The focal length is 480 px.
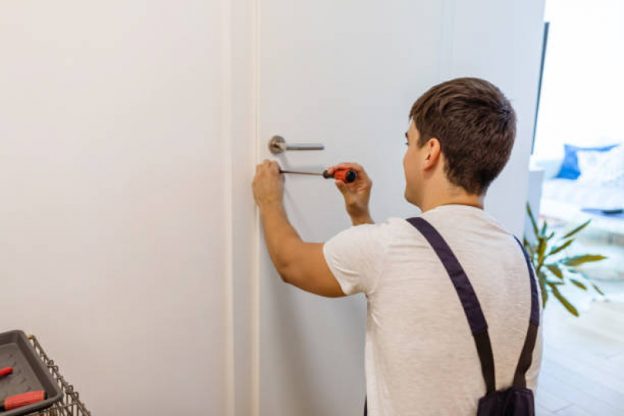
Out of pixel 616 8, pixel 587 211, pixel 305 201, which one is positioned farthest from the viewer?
pixel 616 8

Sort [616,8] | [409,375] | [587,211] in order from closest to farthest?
[409,375] < [587,211] < [616,8]

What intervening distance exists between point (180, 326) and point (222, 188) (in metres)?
0.35

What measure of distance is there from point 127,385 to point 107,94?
0.65 metres

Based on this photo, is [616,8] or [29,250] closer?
[29,250]

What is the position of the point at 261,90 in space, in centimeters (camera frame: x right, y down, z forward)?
(-12, -28, 114)

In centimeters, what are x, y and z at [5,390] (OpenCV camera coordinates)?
(-46, 27, 71)

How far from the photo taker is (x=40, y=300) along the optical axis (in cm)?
97

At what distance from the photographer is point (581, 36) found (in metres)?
4.93

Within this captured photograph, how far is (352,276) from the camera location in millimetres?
905

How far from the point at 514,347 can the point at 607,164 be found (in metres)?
4.27

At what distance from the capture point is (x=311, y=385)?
1.35m

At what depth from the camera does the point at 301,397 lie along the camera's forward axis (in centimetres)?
134

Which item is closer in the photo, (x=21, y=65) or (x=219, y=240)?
(x=21, y=65)

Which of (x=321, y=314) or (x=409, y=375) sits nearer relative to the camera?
(x=409, y=375)

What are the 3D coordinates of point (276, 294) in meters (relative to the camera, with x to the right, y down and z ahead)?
(-0.09, 0.23, 1.25)

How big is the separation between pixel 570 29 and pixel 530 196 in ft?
9.99

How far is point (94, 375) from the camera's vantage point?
1050 millimetres

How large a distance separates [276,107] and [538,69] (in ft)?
3.83

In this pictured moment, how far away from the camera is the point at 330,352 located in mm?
1374

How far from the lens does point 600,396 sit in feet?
7.27

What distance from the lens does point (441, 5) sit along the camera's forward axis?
4.71ft

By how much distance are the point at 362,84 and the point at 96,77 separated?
675 mm
